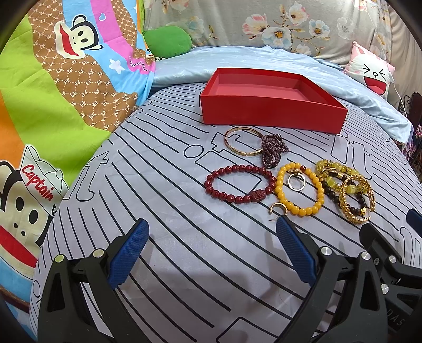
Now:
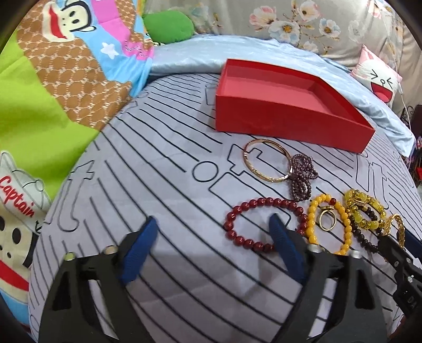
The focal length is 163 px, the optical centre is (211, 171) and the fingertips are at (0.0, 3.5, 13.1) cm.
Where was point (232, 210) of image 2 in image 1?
[211, 174]
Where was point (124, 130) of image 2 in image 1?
[133, 129]
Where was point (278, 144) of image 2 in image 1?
[255, 130]
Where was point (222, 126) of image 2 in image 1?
[208, 120]
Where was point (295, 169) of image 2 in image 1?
[265, 145]
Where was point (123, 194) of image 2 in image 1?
[131, 170]
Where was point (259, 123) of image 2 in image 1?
[239, 115]
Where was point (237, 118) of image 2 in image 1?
[219, 112]
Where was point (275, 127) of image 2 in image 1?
[253, 117]
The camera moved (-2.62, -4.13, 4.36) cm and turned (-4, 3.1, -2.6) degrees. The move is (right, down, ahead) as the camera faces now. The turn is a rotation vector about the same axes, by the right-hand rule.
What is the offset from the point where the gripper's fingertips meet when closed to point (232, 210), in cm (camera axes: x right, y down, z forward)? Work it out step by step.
Same point in image 1: (211, 174)
Lens distortion: small
Corrected for the turn = (211, 174) rotated by (4, -3.1, 2.6) degrees = (202, 162)
Parallax in y = 162 − 210 = -48 px
Pixels from centre = 162 − 171 = -9 px
Depth = (focal length × move down − pixels from centre × move ahead) / parallax = (163 × (-4.13) − (-9) × 4.36) / (-48) = (-673.19 − (-39.24)) / (-48) = -633.95 / (-48) = 13.2 cm
Right of the camera = (x − centre x) × depth / focal length = (232 − 211) × 13.2 / 163 = 1.7 cm
Down from the camera = (y − centre y) × depth / focal length = (210 − 171) × 13.2 / 163 = 3.2 cm
From the fingertips = (right, down, depth) − fingertips = (1.7, 3.2, 13.2) − (0.0, 3.5, 13.1) = (1.7, -0.3, 0.1) cm
Between the fingers? yes
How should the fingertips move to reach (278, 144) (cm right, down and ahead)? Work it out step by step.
Same point in image 1: (255, 130)
Lens distortion: too large to triangulate
Depth ≈ 18.0 cm
Right of the camera ≈ 8.1 cm
Down from the camera ≈ -3.2 cm
From the fingertips = (right, down, depth) − fingertips = (8.1, -3.2, 18.0) − (0.0, 3.5, 13.1) = (8.1, -6.7, 4.9) cm
Between the fingers? no
